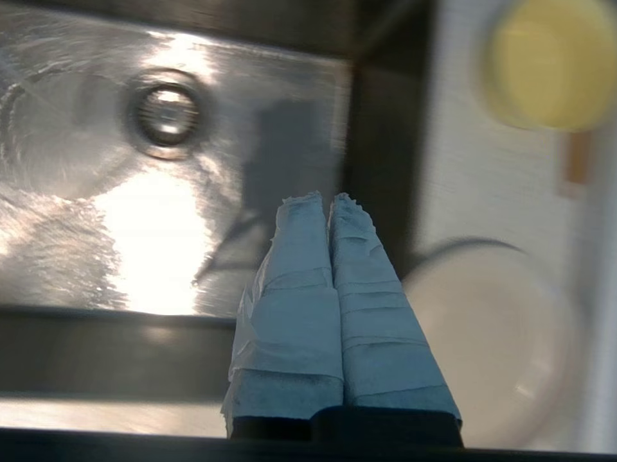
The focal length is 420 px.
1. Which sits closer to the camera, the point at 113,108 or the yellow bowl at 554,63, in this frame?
yellow bowl at 554,63
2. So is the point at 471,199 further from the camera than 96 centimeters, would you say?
no
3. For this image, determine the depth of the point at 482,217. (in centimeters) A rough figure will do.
41
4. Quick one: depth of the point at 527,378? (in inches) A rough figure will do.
16
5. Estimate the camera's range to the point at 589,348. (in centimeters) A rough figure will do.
40
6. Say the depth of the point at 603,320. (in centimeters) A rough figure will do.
40
